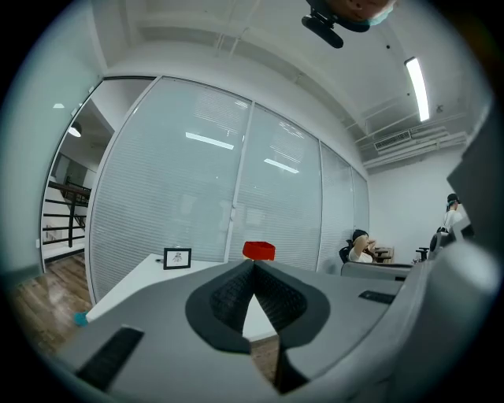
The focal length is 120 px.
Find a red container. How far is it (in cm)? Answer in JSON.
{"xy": [259, 250], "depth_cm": 54.3}
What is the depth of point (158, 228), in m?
0.64
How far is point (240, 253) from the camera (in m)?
0.84
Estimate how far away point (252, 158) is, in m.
0.99
